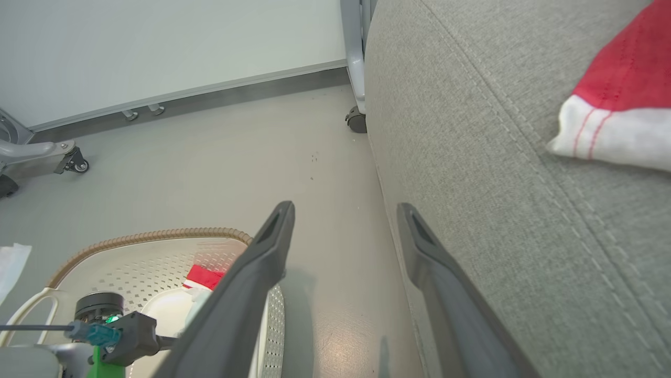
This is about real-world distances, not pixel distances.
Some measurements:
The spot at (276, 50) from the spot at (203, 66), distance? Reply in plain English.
The distance of the spot at (276, 50) from the spot at (203, 66) is about 0.187m.
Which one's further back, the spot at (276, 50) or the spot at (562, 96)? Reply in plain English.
Seen from the camera, of the spot at (276, 50) and the spot at (562, 96) the further one is the spot at (276, 50).
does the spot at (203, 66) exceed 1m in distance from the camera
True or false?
False.
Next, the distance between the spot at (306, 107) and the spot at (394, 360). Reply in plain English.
The vector from the spot at (306, 107) to the spot at (394, 360) has a length of 0.583m.
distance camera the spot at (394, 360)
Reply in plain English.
The image puts the spot at (394, 360) at a depth of 0.346m.
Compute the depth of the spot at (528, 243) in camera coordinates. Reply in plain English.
The camera is separated from the spot at (528, 243) by 0.111m.
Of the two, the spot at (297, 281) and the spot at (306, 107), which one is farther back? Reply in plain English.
Of the spot at (297, 281) and the spot at (306, 107), the one sitting further away is the spot at (306, 107).
